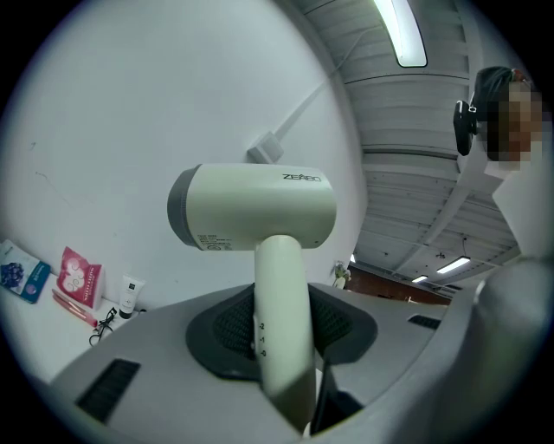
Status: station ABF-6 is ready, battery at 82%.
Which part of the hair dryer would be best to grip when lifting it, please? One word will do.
Handle
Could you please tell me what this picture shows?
A gripper with dark pads is holding a cream-coloured hair dryer in front of a white surface, with a few small items lying to the left.
Are the camera and pixel column 287, row 202 more than 13 centimeters apart?
No.
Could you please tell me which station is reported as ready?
Station ABF-6
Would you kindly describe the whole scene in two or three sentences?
A fisheye view shows a pale hair dryer held upright by a gripper with dark pads, against a plain white surface. On the left are a blue packet, a pink packet, a small white tube and some other small items. On the right, a person appears near the edge, and there are bright lights on a white ceiling.
